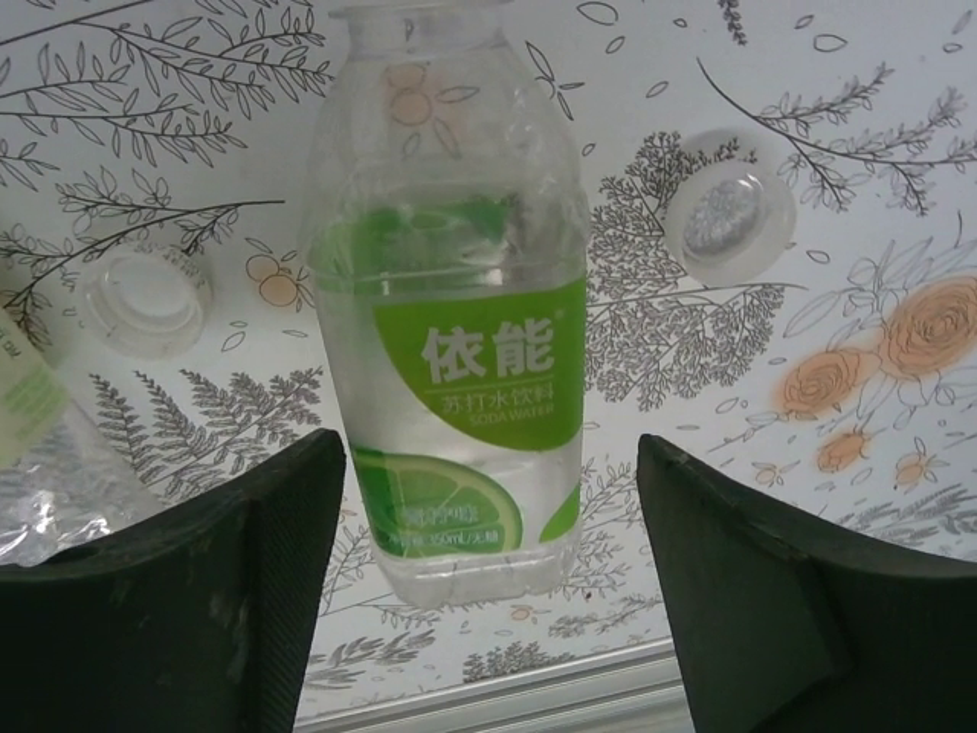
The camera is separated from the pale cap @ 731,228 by 17.1 cm.
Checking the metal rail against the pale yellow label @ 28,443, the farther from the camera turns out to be the metal rail.
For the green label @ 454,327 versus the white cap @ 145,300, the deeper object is the white cap.
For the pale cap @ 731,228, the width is 3.4 cm.
